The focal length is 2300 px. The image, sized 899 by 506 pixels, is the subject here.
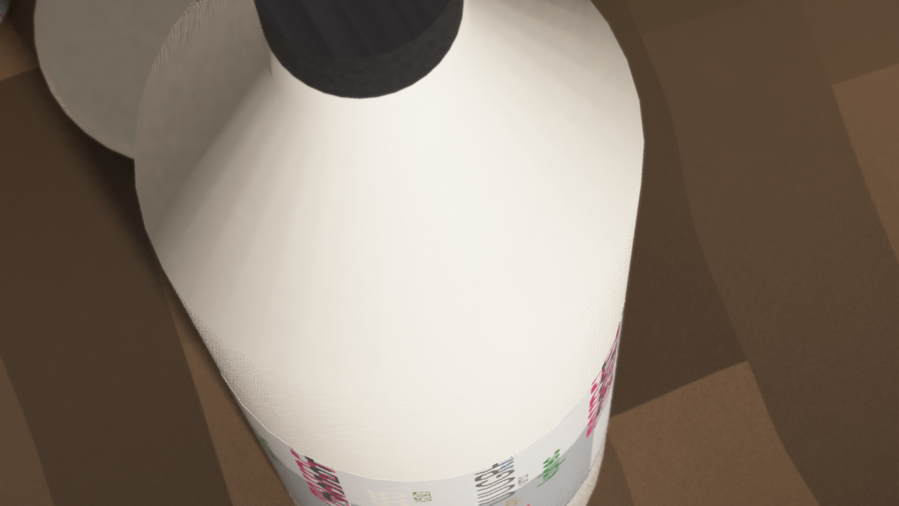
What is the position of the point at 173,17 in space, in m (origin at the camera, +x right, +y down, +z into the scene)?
(-0.078, -0.067, 0.651)

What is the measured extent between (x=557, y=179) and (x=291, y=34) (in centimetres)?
6.8

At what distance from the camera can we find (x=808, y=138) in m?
0.639

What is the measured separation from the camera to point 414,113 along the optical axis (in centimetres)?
34.1

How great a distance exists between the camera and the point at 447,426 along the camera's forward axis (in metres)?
0.414

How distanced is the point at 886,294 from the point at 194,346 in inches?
7.44

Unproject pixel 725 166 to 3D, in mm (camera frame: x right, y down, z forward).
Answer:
(76, -24, 637)

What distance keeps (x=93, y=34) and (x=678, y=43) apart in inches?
6.46

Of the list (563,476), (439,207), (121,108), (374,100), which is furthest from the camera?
(121,108)

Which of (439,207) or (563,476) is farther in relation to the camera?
(563,476)

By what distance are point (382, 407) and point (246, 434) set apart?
0.232m

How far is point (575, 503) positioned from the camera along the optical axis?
1.903 feet

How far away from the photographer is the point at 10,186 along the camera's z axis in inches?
25.32

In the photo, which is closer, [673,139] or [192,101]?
[192,101]

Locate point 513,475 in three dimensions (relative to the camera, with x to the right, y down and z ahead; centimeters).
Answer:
(1.3, 4.6, 47.8)

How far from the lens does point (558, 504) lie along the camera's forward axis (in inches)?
21.70

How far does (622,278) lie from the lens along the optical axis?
1.380 ft

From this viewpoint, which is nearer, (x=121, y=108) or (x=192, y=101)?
(x=192, y=101)

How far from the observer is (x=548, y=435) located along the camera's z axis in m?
0.462

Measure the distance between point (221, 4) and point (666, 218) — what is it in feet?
0.910

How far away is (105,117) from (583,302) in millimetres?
275

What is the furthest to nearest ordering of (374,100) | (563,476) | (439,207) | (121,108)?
(121,108), (563,476), (439,207), (374,100)

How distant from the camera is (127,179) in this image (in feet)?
2.108
